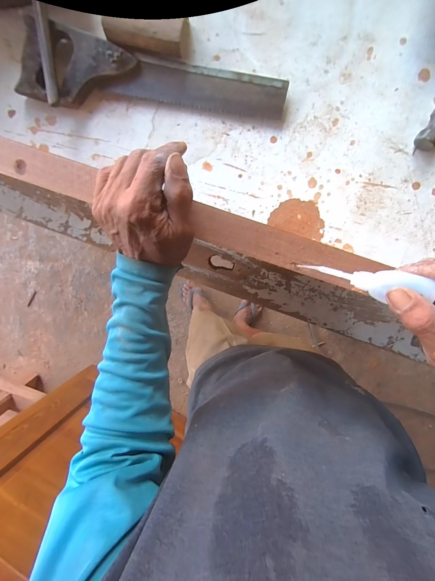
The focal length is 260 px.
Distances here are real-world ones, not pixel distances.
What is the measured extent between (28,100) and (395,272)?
1.664 ft

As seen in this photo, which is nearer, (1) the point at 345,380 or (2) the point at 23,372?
(1) the point at 345,380

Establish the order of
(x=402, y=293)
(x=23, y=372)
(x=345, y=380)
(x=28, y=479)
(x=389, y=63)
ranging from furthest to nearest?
(x=23, y=372) > (x=28, y=479) > (x=345, y=380) > (x=389, y=63) > (x=402, y=293)

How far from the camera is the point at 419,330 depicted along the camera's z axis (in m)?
0.212

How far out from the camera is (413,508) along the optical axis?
216mm

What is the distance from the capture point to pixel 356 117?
0.350 metres

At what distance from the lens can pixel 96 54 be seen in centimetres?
33.2

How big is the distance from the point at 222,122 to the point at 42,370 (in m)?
1.483

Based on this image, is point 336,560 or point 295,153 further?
point 295,153

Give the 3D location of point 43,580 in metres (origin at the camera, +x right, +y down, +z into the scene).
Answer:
(-0.138, 0.229, 0.204)

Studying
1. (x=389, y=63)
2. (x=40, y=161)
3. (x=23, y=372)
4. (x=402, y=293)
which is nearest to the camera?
(x=402, y=293)

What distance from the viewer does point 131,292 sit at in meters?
0.278

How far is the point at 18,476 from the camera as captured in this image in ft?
2.630

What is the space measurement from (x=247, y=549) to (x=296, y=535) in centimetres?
3.7

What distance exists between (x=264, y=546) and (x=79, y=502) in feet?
0.561

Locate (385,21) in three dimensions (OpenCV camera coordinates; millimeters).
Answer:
(216, -346, 333)

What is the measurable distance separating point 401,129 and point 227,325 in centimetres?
50.7

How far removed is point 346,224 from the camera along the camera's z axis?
36.9 centimetres

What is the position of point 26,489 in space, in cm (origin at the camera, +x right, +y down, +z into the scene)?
(-57.8, 60.2, 78.3)

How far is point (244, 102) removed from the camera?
348 millimetres

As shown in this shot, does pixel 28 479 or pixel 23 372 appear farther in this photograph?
pixel 23 372

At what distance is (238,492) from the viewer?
236 millimetres

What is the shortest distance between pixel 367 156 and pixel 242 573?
456mm
